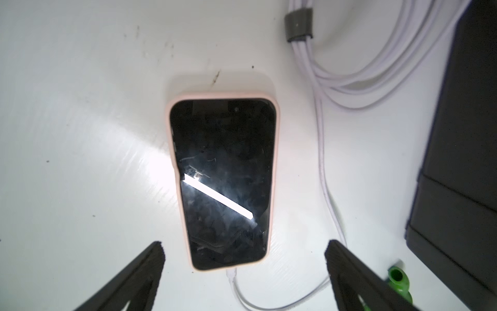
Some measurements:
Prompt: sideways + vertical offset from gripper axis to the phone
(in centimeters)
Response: Move 1.7cm to the left and 0.7cm up to align with the phone.

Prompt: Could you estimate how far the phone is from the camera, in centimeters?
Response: It's about 13.4cm away.

